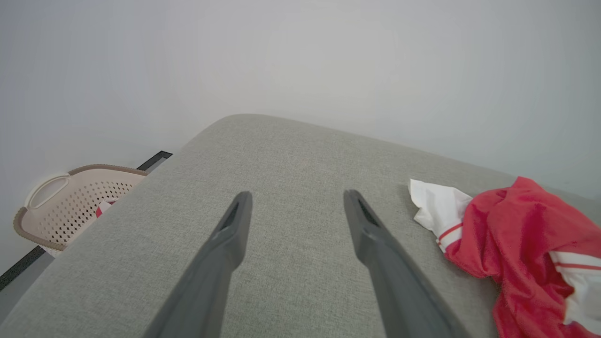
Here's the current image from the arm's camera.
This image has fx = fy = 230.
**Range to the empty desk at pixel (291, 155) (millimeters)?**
374 mm.

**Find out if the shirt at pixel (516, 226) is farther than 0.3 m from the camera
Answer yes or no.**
No.

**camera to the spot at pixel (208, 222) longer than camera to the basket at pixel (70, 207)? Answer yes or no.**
No.

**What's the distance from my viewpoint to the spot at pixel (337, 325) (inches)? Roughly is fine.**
7 in.

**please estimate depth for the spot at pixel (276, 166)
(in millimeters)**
344 mm.

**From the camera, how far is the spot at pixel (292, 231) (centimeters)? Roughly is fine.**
25 cm.

